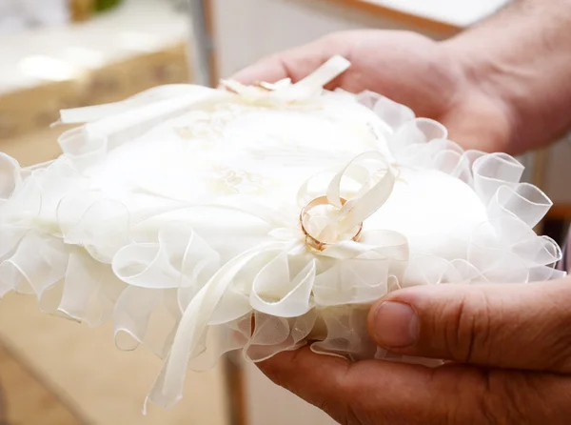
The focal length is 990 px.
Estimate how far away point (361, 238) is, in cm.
34.8
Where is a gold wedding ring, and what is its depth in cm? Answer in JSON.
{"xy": [306, 232], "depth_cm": 34.2}
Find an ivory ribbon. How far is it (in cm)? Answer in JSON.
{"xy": [270, 252], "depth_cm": 34.1}
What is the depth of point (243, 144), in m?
0.40
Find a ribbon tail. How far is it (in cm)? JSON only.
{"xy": [200, 326], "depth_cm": 33.3}
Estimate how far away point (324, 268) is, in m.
0.34
